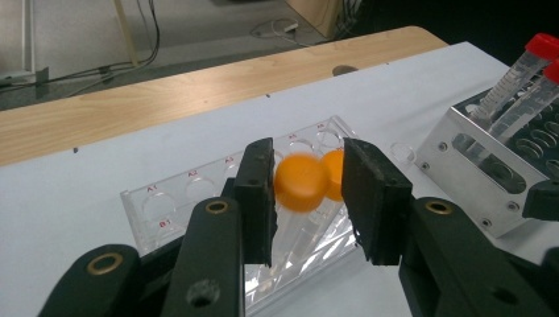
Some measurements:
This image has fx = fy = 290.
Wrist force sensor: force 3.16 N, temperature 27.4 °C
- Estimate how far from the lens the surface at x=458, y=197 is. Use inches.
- Depth: 10.6 inches.
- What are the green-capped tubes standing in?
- The tubes have red caps, not green, and they stand in a silver metal rack.
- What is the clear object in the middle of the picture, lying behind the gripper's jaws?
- It is a clear plastic tray with round wells.
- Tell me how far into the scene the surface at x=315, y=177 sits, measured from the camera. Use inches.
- Approximately 4.0 inches.
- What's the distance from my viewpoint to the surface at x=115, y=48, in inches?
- 60.8 inches or so.
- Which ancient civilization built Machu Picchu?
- Machu Picchu was built by the Inca in the 15th century.
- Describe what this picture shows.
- A black gripper is over a white-covered table with orange balls between its jaws, a clear plastic well tray behind them, and a metal rack of capped tubes to the right.
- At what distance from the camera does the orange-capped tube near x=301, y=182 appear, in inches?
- The camera is 3.9 inches from the orange-capped tube near x=301, y=182.
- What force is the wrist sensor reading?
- 3.16 N
